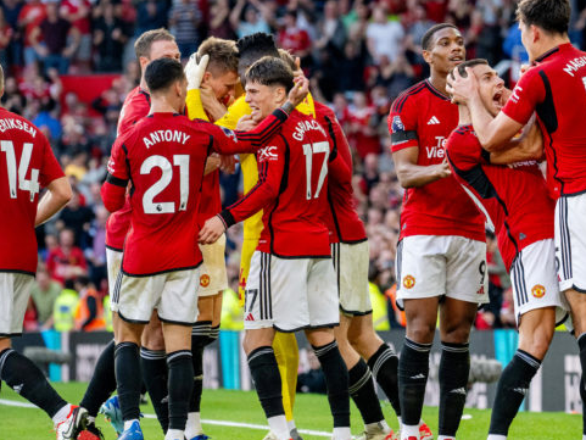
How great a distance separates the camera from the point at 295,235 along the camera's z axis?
17.3 meters

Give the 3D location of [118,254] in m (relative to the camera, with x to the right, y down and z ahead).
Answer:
(-1.20, 0.23, 18.48)

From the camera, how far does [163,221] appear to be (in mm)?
17016

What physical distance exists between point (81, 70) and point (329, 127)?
35125mm

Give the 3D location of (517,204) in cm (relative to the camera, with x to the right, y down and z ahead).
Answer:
(132, -9, 1586)

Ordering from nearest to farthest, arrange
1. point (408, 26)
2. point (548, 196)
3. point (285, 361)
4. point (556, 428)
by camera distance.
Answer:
point (548, 196) < point (285, 361) < point (556, 428) < point (408, 26)

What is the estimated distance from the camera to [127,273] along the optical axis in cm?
1697

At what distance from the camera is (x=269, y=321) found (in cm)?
1729

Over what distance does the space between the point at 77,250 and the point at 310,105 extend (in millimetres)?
27470

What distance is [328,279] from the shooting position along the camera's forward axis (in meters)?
17.6

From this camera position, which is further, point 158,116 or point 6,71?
point 6,71

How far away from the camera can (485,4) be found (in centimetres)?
4744

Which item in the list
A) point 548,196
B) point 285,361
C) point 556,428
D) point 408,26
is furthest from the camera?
point 408,26

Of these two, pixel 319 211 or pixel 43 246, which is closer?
pixel 319 211

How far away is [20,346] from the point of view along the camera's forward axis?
41.4 metres

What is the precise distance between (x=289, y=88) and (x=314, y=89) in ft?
99.0

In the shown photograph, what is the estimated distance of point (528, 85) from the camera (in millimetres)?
15010

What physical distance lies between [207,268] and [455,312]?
262cm

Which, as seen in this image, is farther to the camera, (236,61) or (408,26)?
(408,26)

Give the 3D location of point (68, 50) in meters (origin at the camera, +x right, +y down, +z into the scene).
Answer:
(-4.40, -3.33, 52.82)

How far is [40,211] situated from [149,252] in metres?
1.70

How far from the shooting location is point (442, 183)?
17299 millimetres

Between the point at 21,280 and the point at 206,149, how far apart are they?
158 cm
